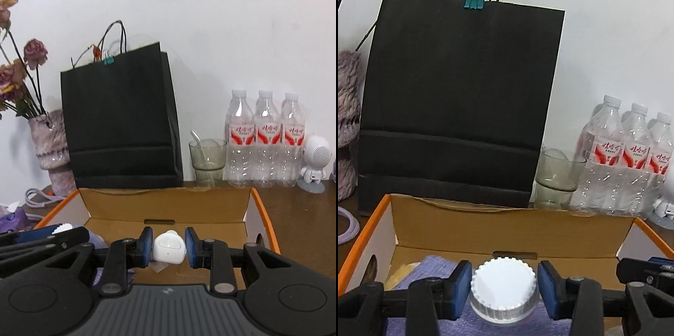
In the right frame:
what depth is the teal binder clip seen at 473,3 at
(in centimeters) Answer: 33.2 cm
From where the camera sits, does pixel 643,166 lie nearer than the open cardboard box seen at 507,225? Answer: no
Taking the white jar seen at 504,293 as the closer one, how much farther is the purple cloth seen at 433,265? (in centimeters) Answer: 8.3 cm
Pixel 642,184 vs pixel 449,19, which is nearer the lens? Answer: pixel 449,19
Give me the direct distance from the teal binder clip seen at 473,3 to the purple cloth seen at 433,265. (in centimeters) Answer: 33.2 cm
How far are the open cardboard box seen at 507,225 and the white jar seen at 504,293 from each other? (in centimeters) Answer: 20.8 cm
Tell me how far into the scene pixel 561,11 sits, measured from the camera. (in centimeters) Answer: 32.4 cm
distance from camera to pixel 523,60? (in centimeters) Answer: 34.8 cm
